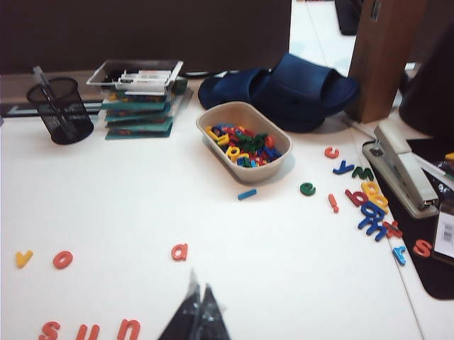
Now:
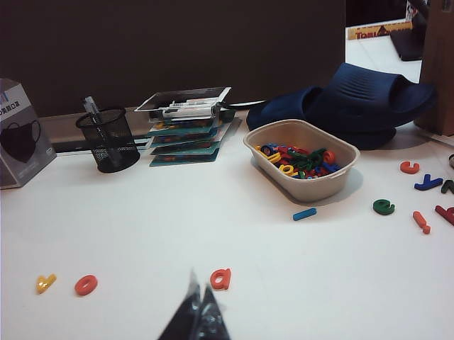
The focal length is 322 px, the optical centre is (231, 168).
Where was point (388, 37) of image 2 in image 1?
[332, 3]
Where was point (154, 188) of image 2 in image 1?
[113, 164]
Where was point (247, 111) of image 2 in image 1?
[199, 82]
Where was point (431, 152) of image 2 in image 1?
[350, 138]
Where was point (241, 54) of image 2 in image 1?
[193, 27]
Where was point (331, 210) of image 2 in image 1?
[268, 191]
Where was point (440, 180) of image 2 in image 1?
[352, 166]
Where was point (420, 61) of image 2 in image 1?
[356, 37]
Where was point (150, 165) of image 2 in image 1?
[106, 138]
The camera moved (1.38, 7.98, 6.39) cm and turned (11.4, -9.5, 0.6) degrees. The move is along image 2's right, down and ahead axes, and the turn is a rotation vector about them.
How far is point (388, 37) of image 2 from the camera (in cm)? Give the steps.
In image 1: (332, 3)
Lens distortion: small
With the camera's turn undone = (332, 3) rotated by (-11.4, 9.5, -0.6) degrees = (382, 68)
Parallax in y = 68 − 37 = 31 px
Pixels from centre = 68 − 168 = -100 px
Depth = (focal length × move down − pixels from centre × move ahead) / parallax = (322 × 7.98 − (-100) × 6.39) / 31 = (2569.56 − (-639)) / 31 = 3208.56 / 31 = 103.5 cm
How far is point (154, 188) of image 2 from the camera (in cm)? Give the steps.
In image 1: (113, 164)
Lens distortion: small
With the camera's turn undone = (113, 164) rotated by (-11.4, 9.5, -0.6) degrees = (170, 229)
Parallax in y = 229 − 188 = 41 px
Pixels from centre = 229 − 168 = 61 px
Depth = (focal length × move down − pixels from centre × move ahead) / parallax = (322 × 7.98 − 61 × 6.39) / 41 = (2569.56 − 389.79) / 41 = 2179.77 / 41 = 53.2 cm
